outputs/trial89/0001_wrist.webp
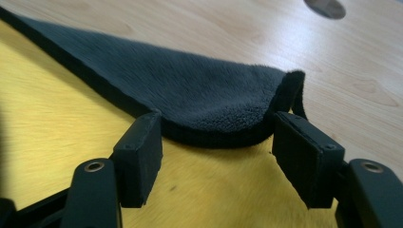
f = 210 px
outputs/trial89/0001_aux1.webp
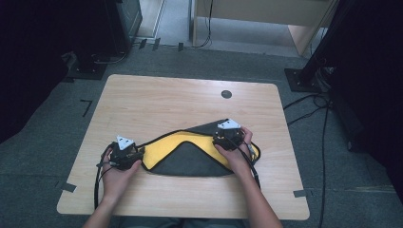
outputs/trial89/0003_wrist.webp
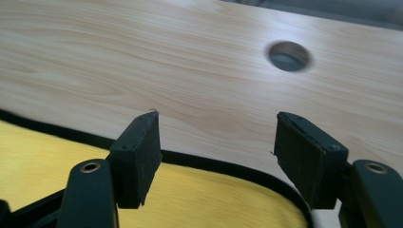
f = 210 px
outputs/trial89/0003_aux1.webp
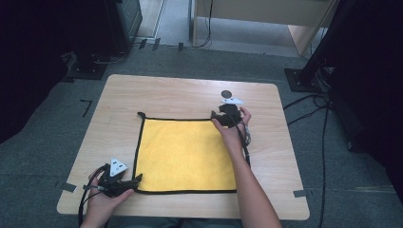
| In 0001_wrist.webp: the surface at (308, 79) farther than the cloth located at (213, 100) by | 29 millimetres |
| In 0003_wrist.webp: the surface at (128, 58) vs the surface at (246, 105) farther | the surface at (128, 58) |
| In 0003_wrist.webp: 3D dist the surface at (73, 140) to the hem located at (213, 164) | 118 millimetres |
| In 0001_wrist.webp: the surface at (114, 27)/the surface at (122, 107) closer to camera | the surface at (122, 107) |
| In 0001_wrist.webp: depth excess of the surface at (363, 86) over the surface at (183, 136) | 61 millimetres |
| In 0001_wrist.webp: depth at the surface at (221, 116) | 122 millimetres |
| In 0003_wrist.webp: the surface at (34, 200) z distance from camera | 147 millimetres |
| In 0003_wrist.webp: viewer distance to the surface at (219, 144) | 170 millimetres |
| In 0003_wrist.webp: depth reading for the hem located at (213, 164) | 161 millimetres |
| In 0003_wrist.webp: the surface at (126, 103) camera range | 192 millimetres |
